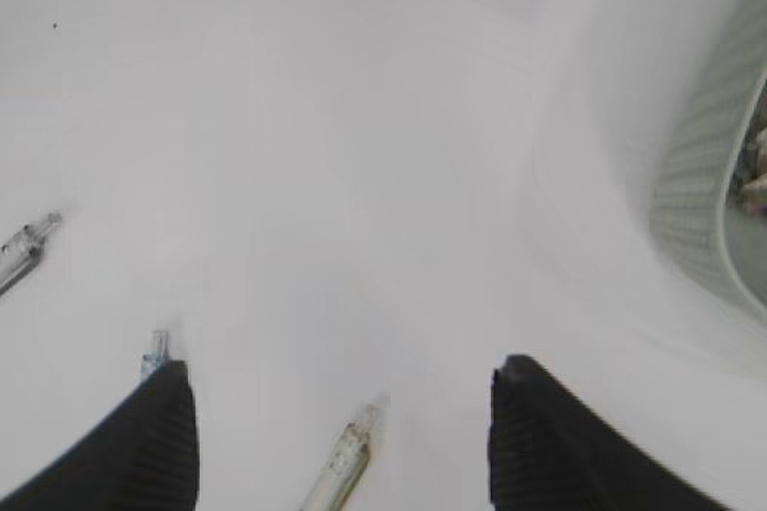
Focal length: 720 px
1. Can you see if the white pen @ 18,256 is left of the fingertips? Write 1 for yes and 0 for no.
1
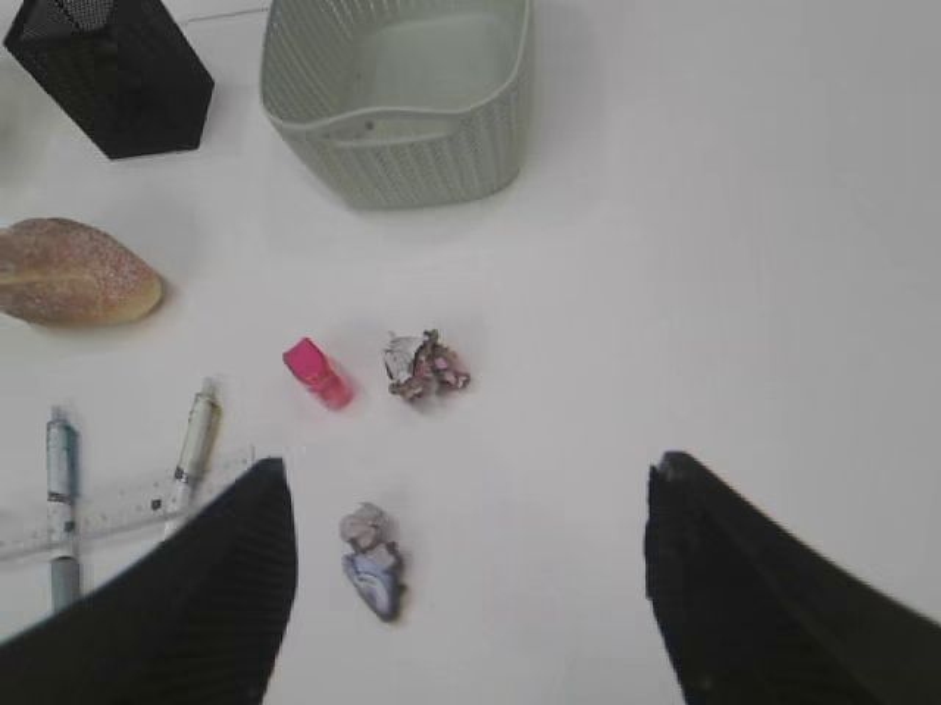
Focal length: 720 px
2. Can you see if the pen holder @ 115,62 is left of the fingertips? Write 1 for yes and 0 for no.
1
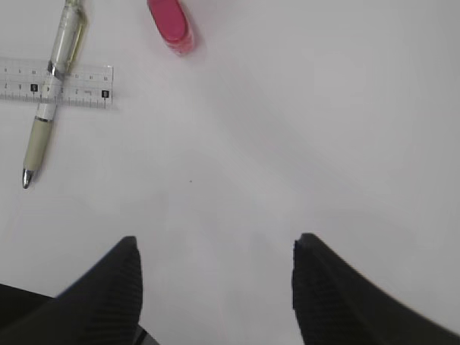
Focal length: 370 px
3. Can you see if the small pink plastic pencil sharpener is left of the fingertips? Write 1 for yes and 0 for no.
1
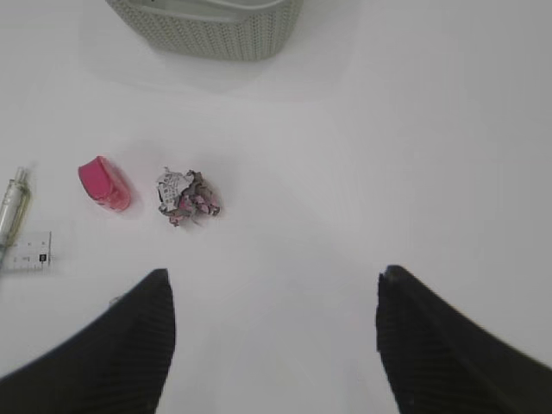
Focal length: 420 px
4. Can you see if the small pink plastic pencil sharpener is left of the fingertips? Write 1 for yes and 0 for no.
1
